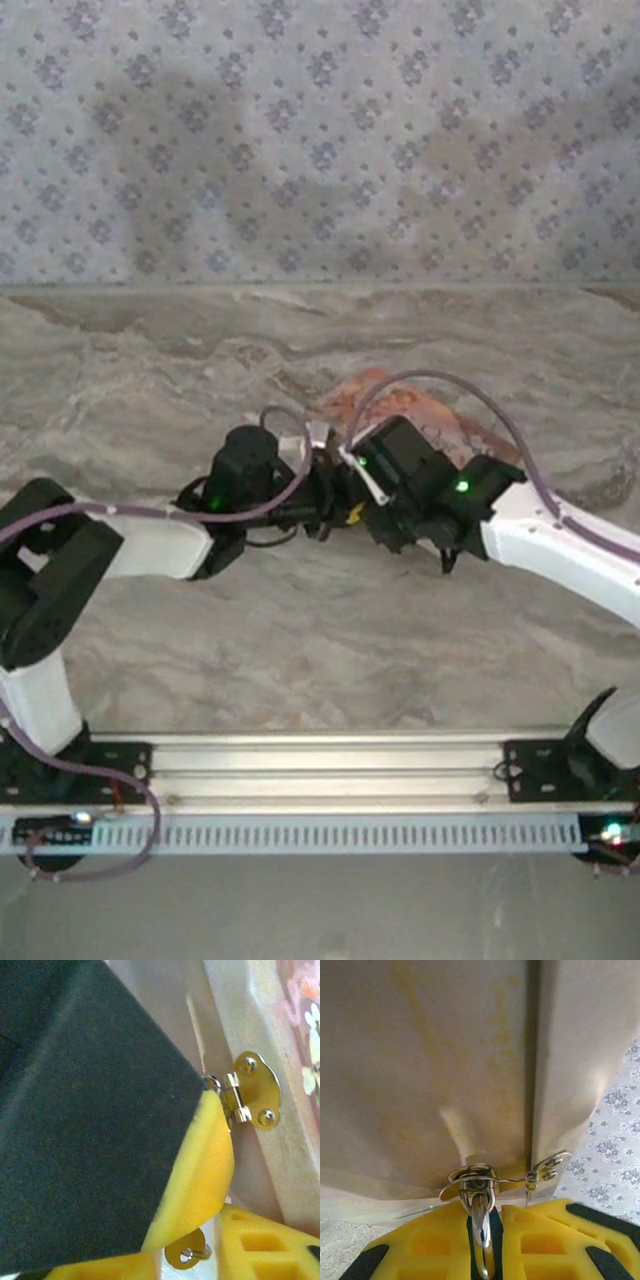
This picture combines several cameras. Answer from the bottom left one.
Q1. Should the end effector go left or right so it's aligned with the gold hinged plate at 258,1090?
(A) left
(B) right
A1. (B)

